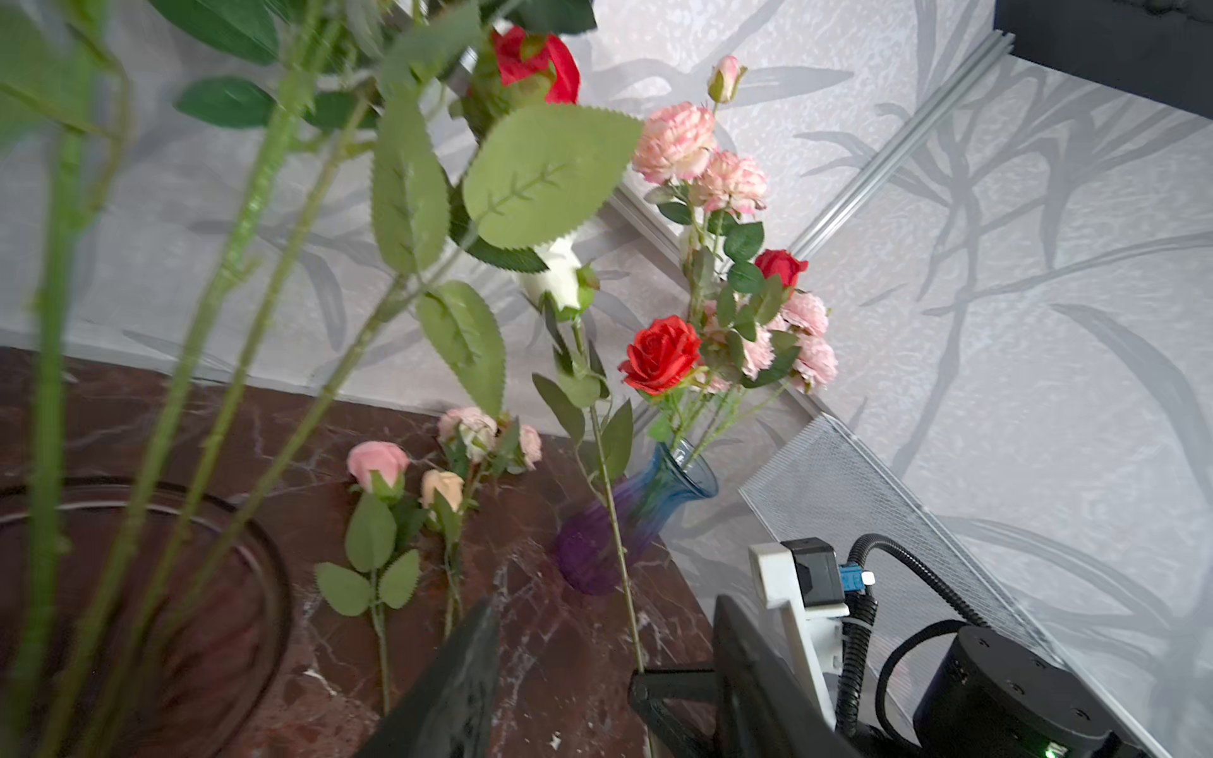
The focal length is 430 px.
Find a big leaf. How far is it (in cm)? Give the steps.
Position in the image: (553, 156)
Edge pixels: (486, 138), (602, 202)
Span in pixels = √((602 − 486)² + (202 − 138)²) = 132 px
Physical span ≈ 4.7 cm
Distance = focal length × physical span ÷ span in pixels = 430 × 4.7 ÷ 132 = 15.3 cm
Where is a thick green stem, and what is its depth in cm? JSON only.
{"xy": [158, 575], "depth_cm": 14.8}
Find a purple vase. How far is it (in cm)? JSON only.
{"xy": [651, 493], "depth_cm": 53.4}
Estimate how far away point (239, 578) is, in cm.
15.8
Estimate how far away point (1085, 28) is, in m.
0.59
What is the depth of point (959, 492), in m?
0.62
